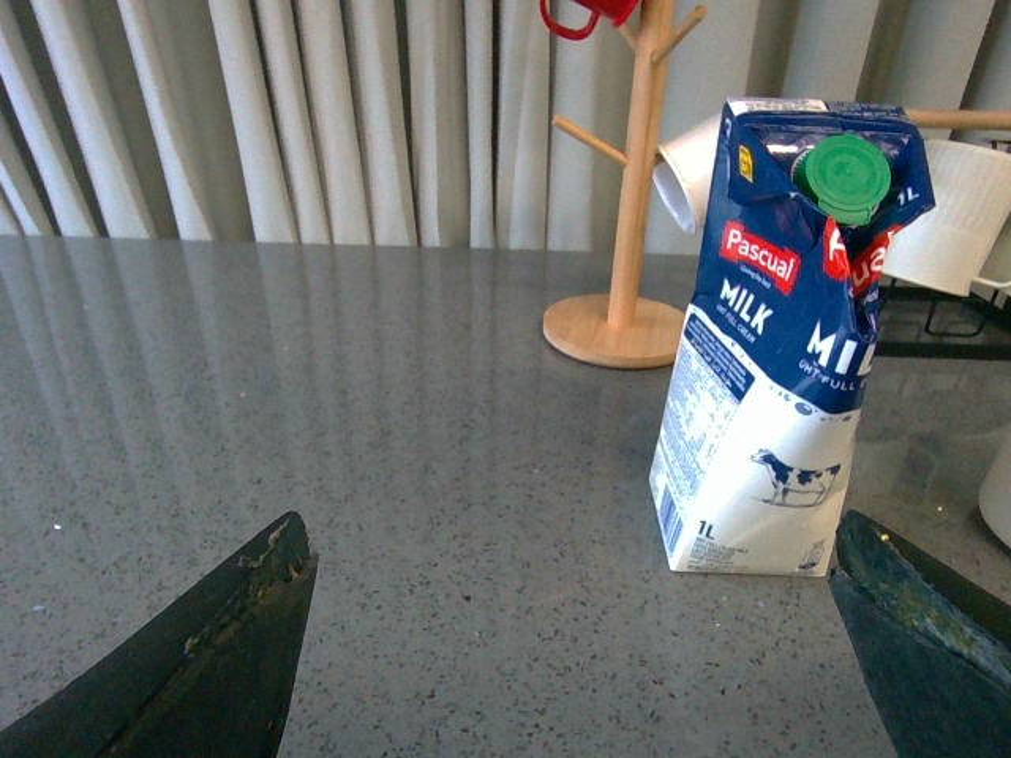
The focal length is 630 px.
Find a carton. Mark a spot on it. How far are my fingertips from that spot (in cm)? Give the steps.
Where the fingertips would meet: pixel (560, 521), depth ≈ 10.2 cm
Carton: pixel (749, 474), depth ≈ 25.2 cm
Forward = object depth - fingertip depth = 25.2 - 10.2 = 15.0 cm
Right of the fingertips ≈ 8.9 cm
Down from the fingertips ≈ 1.3 cm
Straight-line distance = sqrt(forward^2 + right^2 + down^2) = sqrt(15.0^2 + 8.9^2 + 1.3^2) = 17.5 cm
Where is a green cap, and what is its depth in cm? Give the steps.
Position in the image: (844, 174)
Edges: (811, 151), (880, 201)
Size in the image = sqrt((880 - 811)^2 + (201 - 151)^2) = 85 px
True size ≈ 2.9 cm
Distance = focal length * true size / size in the image = 630 * 2.9 / 85 = 21.5 cm
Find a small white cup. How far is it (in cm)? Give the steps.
Position in the image: (939, 253)
Edges: (943, 290), (975, 145)
Size in the image = sqrt((975 - 943)^2 + (290 - 145)^2) = 148 px
True size ≈ 9.9 cm
Distance = focal length * true size / size in the image = 630 * 9.9 / 148 = 42.1 cm
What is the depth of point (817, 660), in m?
0.259
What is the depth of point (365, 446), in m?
0.385
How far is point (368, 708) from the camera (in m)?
0.234
